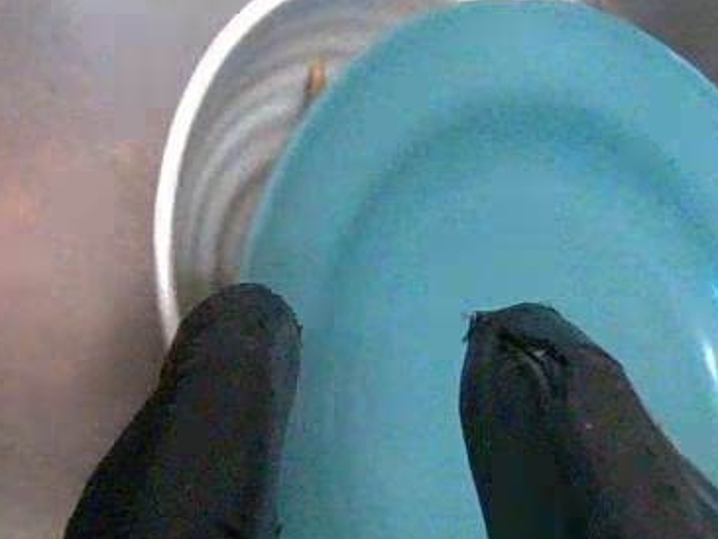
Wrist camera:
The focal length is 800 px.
estimated 3D distance, pixel (x=237, y=376) to pixel (x=520, y=386):
29 mm
farther-by pixel (x=18, y=471) vs pixel (x=520, y=386):
112 mm
camera range to pixel (x=237, y=376):
77 mm
closer to viewer pixel (x=117, y=85) vs pixel (x=203, y=380):
pixel (x=203, y=380)
pixel (x=103, y=148) camera range:
248 mm
sensor-to-pixel (x=404, y=152) distance:
180 mm
distance from pixel (x=203, y=380) to pixel (x=18, y=471):
146 mm
